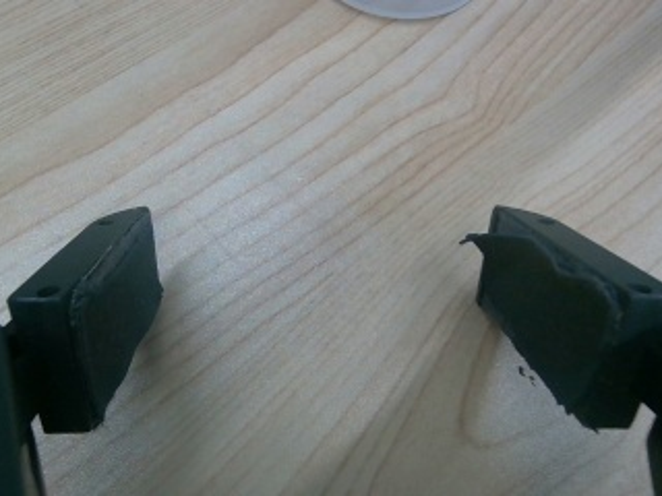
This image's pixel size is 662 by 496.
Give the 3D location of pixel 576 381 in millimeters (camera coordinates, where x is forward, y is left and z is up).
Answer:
(76, -39, -22)

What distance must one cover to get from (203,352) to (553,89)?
0.416 feet

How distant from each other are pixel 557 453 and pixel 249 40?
13.7 cm

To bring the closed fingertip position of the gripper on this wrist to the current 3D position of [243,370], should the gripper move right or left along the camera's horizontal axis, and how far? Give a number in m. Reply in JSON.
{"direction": "left", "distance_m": 0.019}

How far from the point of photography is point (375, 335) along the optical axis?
0.347 feet

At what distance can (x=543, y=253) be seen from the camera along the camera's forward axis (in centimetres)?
8.1

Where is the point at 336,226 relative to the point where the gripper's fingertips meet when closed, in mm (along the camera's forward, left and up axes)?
(4, -2, 8)

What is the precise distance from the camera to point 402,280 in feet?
0.37

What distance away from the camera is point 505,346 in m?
0.11

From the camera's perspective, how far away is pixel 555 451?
10.0cm

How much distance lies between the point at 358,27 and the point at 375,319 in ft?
0.31

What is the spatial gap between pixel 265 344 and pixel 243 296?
13mm

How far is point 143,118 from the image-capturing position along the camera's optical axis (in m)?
0.12

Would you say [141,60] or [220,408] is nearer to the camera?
[220,408]

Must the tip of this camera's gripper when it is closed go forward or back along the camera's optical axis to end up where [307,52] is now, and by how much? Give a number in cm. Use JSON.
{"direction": "forward", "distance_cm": 2.6}

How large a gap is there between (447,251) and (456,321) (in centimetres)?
1.8

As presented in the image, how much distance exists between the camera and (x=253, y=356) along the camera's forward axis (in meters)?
0.10

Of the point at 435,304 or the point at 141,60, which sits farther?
the point at 141,60

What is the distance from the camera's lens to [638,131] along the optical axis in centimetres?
13.8

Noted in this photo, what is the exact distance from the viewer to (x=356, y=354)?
0.339 feet

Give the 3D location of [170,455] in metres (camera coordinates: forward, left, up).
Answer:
(0.091, 0.033, -0.043)

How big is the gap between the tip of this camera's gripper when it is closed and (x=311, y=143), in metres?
0.03

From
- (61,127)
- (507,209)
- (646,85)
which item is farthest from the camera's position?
(646,85)

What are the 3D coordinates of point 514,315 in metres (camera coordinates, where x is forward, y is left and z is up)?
(0.091, -0.035, -0.013)

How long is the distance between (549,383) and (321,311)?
0.158 feet

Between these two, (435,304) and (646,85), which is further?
(646,85)

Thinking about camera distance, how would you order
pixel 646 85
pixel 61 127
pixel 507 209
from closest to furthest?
pixel 507 209, pixel 61 127, pixel 646 85
